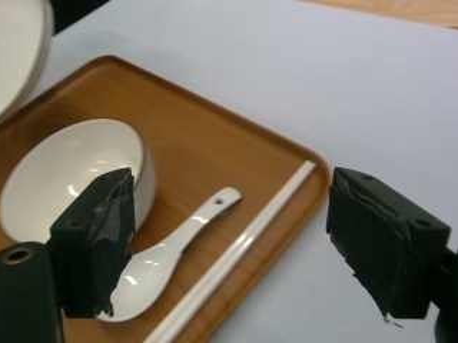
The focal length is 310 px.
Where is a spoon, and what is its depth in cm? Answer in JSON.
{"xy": [148, 272], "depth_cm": 22.3}
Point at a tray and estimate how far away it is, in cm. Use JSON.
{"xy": [215, 152], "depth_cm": 29.3}
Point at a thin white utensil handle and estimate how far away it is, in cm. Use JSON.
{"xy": [189, 303], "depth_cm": 21.1}
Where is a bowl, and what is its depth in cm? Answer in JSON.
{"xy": [98, 146], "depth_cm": 26.5}
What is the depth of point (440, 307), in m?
0.066
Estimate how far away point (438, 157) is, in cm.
24.0
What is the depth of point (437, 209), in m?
0.217
